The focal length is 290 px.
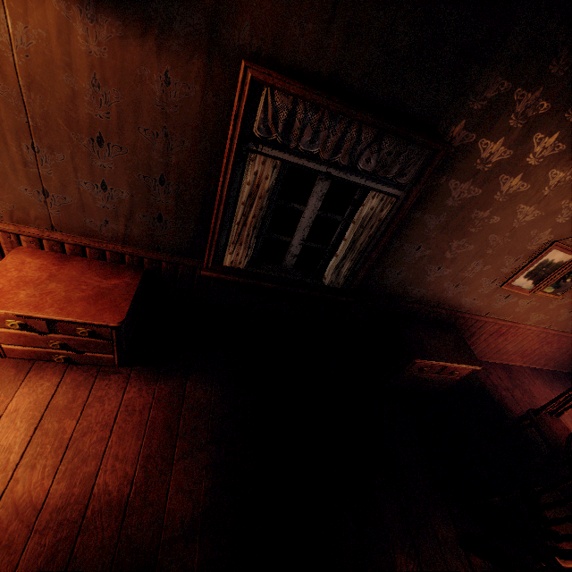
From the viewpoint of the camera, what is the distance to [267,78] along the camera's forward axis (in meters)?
1.72

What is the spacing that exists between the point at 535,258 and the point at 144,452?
13.6ft

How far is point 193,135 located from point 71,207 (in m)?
1.15

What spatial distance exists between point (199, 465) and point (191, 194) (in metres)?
2.14

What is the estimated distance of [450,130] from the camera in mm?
2117

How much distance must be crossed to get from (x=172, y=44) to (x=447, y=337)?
3736 mm

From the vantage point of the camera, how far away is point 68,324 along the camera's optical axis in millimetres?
2154

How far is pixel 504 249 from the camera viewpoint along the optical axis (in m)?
2.98

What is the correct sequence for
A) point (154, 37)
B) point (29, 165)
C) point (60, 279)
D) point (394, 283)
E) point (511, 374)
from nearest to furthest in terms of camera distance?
point (154, 37), point (29, 165), point (60, 279), point (394, 283), point (511, 374)

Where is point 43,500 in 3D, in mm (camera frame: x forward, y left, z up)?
(1849, 1568, -1389)

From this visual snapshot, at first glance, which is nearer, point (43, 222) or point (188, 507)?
point (188, 507)

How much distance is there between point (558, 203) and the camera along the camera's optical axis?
8.69ft

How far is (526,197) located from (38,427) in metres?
4.42

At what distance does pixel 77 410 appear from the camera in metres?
2.26

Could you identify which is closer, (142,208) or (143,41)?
(143,41)

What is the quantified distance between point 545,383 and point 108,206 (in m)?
6.43

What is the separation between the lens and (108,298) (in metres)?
2.29

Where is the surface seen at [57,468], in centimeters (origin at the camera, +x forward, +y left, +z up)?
(198, 158, -127)

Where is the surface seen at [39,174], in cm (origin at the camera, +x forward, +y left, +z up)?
(205, 177, 80)

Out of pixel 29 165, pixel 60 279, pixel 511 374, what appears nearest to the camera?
pixel 29 165

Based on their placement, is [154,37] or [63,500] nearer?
[154,37]

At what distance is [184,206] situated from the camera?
232 cm

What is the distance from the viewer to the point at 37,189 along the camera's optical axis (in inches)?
83.3
